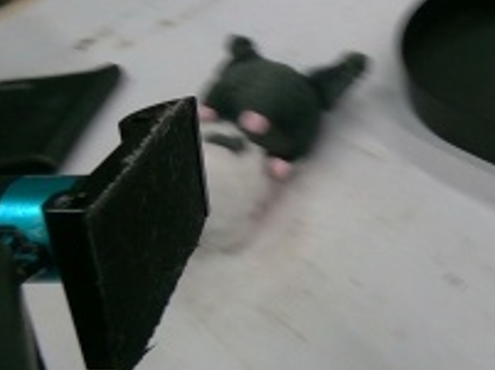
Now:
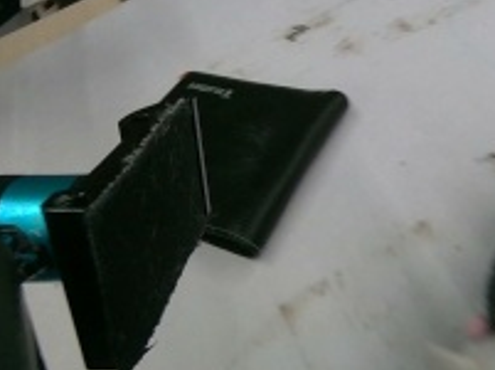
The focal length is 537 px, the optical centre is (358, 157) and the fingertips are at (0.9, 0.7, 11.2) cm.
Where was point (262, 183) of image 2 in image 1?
[57, 127]
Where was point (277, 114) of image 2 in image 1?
[67, 88]
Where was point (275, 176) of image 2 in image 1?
[67, 119]
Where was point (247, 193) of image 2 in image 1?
[46, 135]
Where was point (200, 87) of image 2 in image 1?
[7, 87]
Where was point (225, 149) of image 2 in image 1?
[31, 114]
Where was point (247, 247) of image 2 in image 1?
[46, 164]
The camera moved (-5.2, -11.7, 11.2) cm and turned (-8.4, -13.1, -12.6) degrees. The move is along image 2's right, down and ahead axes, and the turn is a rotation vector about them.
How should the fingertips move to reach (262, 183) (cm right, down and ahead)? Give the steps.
Same point in image 1: (57, 127)
Lens distortion: small
With the camera's turn undone = (57, 127) rotated by (8.4, 13.1, 12.6) degrees = (217, 5)
Parallax in y = 5 - 183 = -178 px
Pixels from centre = 5 - 157 = -152 px
Depth = (focal length × move down - pixels from centre × move ahead) / parallax = (537 × (-11.7) - (-152) × 11.2) / (-178) = (-6282.9 - (-1702.4)) / (-178) = -4580.5 / (-178) = 25.7 cm
Right of the camera = (x - centre x) × depth / focal length = (262 - 358) × 25.7 / 537 = -4.6 cm
Down from the camera = (y - centre y) × depth / focal length = (183 - 157) × 25.7 / 537 = 1.2 cm
Offset = (right, down, depth) - fingertips = (-4.6, 1.2, 25.7) - (0.9, 0.7, 11.2) = (-5.5, 0.5, 14.5) cm
Would closing now pinch that exact spot? no
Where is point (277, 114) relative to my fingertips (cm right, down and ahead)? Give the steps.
Same point in image 1: (67, 88)
Lens distortion: small
With the camera's turn undone = (67, 88) rotated by (8.4, 13.1, 12.6) degrees = (231, -31)
Parallax in y = -31 - 114 = -145 px
Pixels from centre = -31 - 157 = -188 px
Depth = (focal length × move down - pixels from centre × move ahead) / parallax = (537 × (-11.7) - (-188) × 11.2) / (-145) = (-6282.9 - (-2105.6)) / (-145) = -4177.3 / (-145) = 28.8 cm
Right of the camera = (x - centre x) × depth / focal length = (277 - 358) × 28.8 / 537 = -4.3 cm
Down from the camera = (y - centre y) × depth / focal length = (114 - 157) × 28.8 / 537 = -2.3 cm
Offset = (right, down, depth) - fingertips = (-4.3, -2.3, 28.8) - (0.9, 0.7, 11.2) = (-5.2, -3.0, 17.6) cm
Would closing now pinch that exact spot? no
